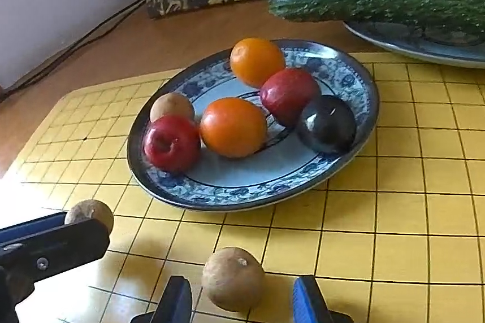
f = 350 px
i want the blue-patterned plate @ <285, 169> where the brown round fruit @ <232, 274> is. how far left/right, up/down and forward/back in camera terms? Report lengths in mm. Use signs: + is left and down and forward. Answer in JSON.
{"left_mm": 25, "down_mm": 41, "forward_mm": -47}
Is the brown round fruit @ <232, 274> broader than 50 mm? Answer in JSON.
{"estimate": false}
